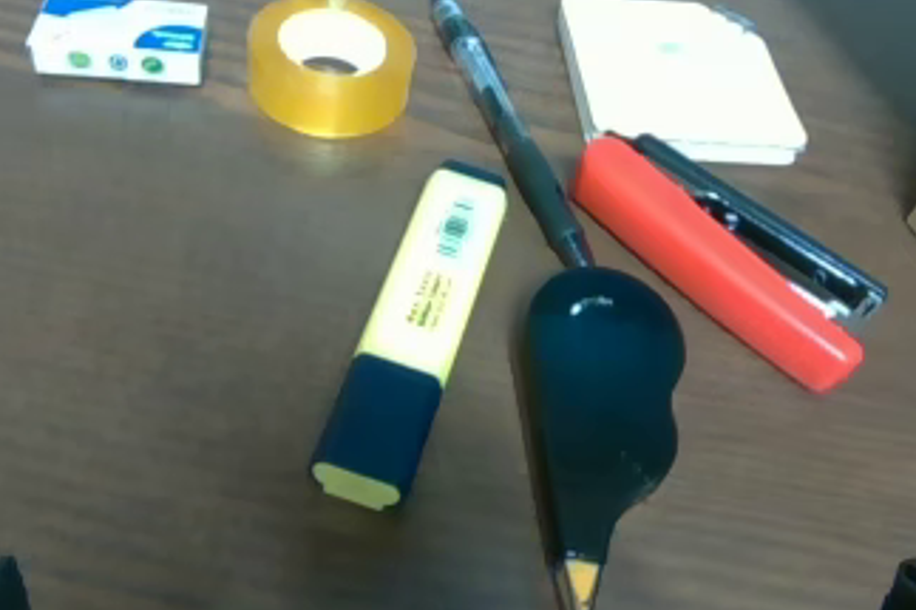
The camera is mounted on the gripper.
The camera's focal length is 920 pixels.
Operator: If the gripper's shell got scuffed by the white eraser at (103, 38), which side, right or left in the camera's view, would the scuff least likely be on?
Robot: right
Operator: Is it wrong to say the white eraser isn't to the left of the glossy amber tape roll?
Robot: yes
